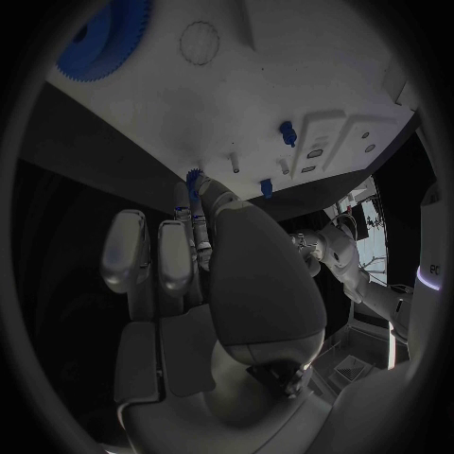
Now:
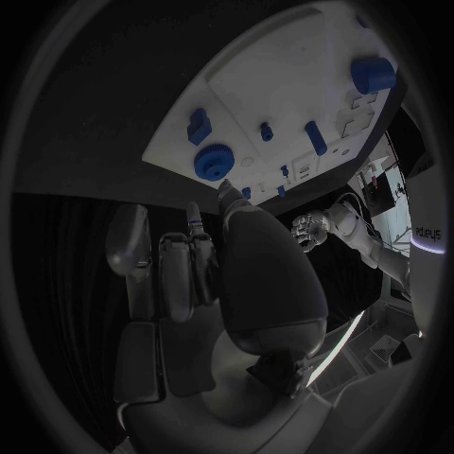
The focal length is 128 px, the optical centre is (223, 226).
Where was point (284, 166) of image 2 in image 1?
[288, 123]
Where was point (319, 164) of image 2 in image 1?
[335, 152]
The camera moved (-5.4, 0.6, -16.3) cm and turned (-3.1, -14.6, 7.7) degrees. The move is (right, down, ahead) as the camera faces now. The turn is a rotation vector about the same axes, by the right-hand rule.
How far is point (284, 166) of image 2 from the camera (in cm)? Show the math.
Match in image 1: (288, 123)
Lens distortion: too large to triangulate
Estimated depth ≈ 24.1 cm
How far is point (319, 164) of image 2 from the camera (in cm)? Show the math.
Match in image 1: (335, 152)
Lens distortion: too large to triangulate
Estimated depth ≈ 24.7 cm
